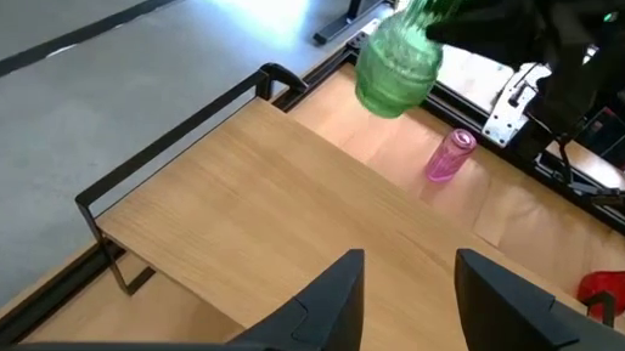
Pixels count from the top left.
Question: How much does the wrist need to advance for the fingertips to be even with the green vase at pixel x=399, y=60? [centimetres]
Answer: 25.0 centimetres

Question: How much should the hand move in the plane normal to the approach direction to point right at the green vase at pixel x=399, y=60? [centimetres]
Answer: right: 1.2 centimetres; up: 5.0 centimetres

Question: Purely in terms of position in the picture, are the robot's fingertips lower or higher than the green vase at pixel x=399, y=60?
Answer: lower

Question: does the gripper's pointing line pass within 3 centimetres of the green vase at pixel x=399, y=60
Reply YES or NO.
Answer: NO

